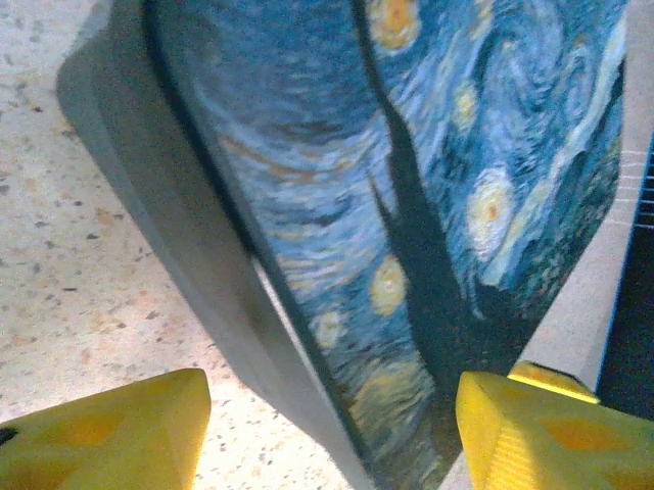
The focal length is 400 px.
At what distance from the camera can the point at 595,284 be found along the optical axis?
47.6cm

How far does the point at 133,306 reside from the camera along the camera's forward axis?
0.385 feet

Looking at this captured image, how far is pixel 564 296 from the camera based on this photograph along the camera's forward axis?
0.402m

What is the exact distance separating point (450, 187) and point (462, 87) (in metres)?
0.020

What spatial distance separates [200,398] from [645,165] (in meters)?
0.674

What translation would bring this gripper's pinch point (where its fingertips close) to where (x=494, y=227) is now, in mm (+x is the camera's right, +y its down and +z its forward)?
(41, -39, 8)

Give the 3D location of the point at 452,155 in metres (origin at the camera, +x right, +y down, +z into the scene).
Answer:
(0.026, -0.018, 0.082)

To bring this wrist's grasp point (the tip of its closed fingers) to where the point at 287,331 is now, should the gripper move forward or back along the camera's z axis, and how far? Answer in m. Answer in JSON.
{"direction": "back", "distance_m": 0.031}

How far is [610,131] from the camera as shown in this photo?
149mm

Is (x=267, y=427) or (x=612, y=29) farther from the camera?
(x=267, y=427)

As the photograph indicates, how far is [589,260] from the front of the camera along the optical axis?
0.440 meters

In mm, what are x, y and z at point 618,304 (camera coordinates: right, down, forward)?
(456, 94, 614)

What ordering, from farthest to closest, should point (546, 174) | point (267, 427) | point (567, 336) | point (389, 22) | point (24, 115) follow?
point (567, 336) → point (267, 427) → point (546, 174) → point (24, 115) → point (389, 22)

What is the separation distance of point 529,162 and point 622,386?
0.677 meters

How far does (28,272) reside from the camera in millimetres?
99

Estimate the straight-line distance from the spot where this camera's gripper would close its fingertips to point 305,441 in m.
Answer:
0.102

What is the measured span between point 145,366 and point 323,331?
0.278 feet

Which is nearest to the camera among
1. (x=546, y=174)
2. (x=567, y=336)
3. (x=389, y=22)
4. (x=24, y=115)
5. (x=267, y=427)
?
(x=389, y=22)

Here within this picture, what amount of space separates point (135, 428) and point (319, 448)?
0.462 ft

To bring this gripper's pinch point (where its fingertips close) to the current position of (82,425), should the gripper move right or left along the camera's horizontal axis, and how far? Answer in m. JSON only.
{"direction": "left", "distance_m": 0.044}

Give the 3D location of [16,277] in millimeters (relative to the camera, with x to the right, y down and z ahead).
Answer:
(-77, 8, 97)

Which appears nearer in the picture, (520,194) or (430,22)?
(430,22)

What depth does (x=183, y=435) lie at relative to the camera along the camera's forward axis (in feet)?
0.258

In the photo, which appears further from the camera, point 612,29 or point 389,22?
point 612,29

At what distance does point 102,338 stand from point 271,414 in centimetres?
7.6

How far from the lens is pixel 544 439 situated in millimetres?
61

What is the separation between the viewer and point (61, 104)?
3.80 inches
